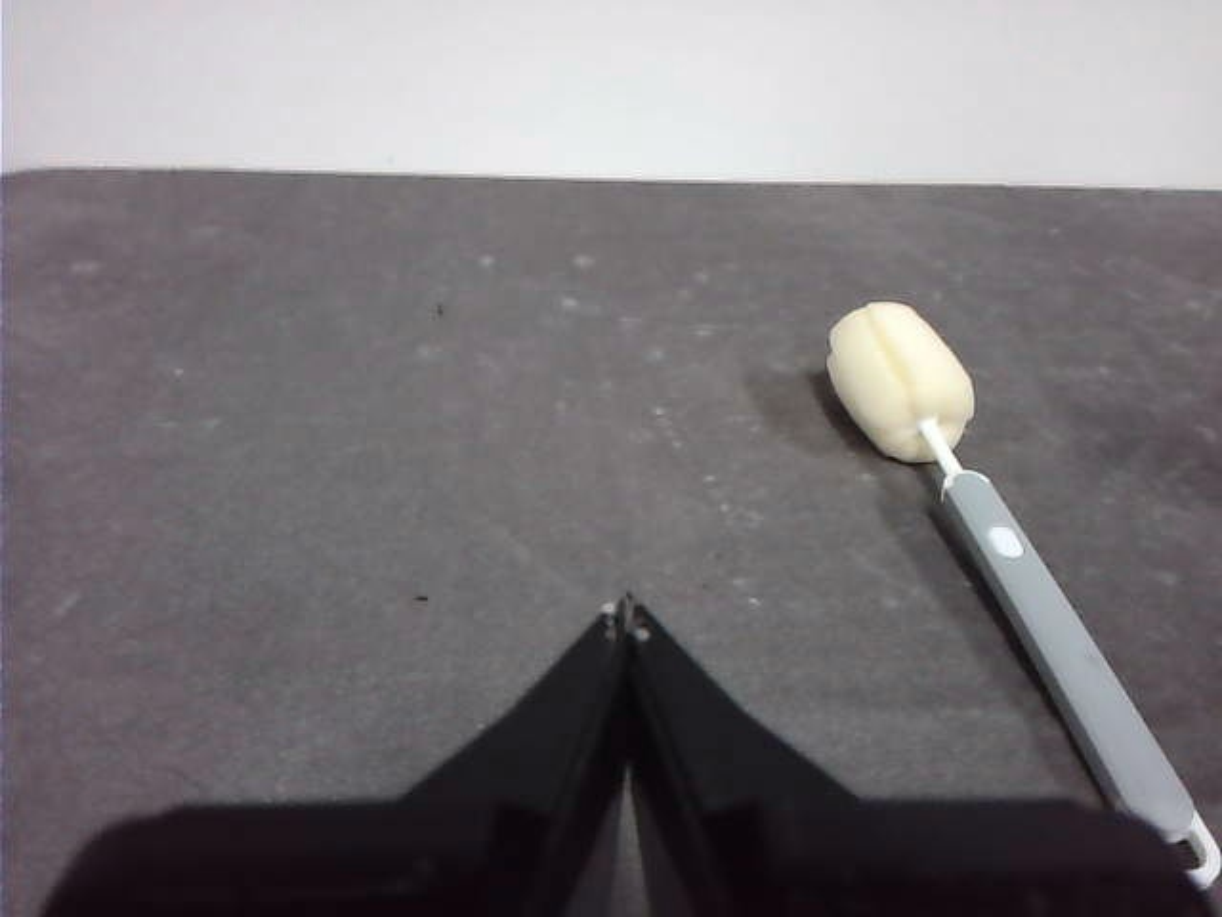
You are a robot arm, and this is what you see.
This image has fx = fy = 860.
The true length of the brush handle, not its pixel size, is 148 mm.
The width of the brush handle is 19 mm.
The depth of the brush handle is 252 mm.
